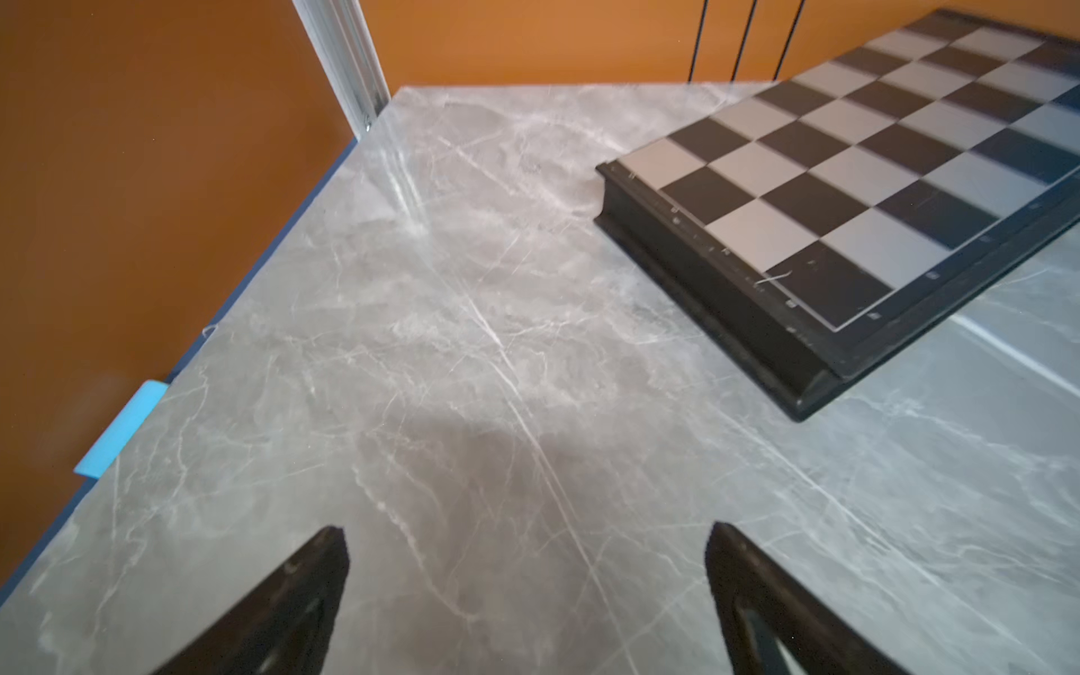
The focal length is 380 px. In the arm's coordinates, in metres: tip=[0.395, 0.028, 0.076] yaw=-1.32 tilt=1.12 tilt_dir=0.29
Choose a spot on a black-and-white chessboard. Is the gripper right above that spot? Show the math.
Black-and-white chessboard: at (849, 193)
Spot straight below the gripper: (545, 575)
Error right in the picture ≈ 0.160 m
Error up in the picture ≈ 0.148 m
Picture right, in the arm's axes = (cos(yaw), sin(yaw)) = (cos(-1.32), sin(-1.32)) = (0.248, -0.969)
Picture up, in the arm's axes = (-sin(yaw), cos(yaw)) = (0.969, 0.248)
Move = error right × picture right + error up × picture up = 0.160 × (0.248, -0.969) + 0.148 × (0.969, 0.248) = (0.183, -0.118) m
New position = tip + move = (0.395, 0.028) + (0.183, -0.118) = (0.578, -0.090) m
Length of the move = √(0.183² + (-0.118)²) = 0.218 m
Lined up (within 0.02 m)? 0.218 ≥ 0.02, so no
